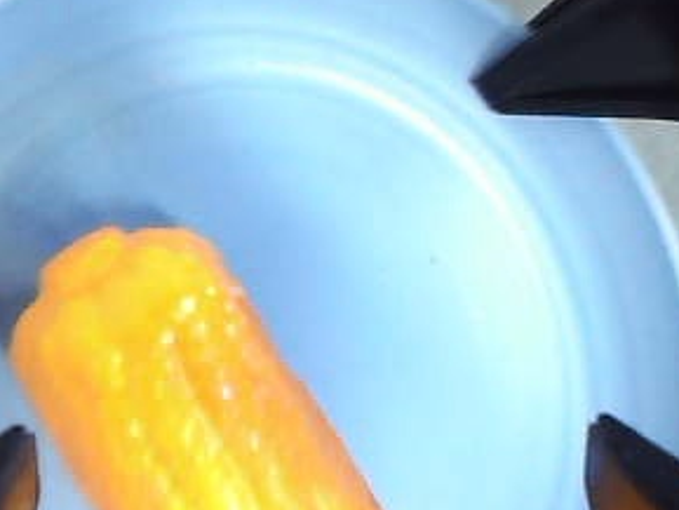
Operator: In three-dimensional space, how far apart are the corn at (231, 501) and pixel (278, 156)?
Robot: 0.092 m
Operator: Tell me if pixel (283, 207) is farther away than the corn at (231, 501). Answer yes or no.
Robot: yes
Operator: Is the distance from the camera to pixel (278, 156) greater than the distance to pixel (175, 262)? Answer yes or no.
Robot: yes
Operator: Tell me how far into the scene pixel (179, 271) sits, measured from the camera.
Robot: 0.213 m
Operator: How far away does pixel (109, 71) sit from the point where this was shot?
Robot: 0.254 m
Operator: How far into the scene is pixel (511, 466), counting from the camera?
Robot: 0.274 m
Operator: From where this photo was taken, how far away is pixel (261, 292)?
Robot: 0.260 m
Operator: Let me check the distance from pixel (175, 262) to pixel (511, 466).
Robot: 0.110 m
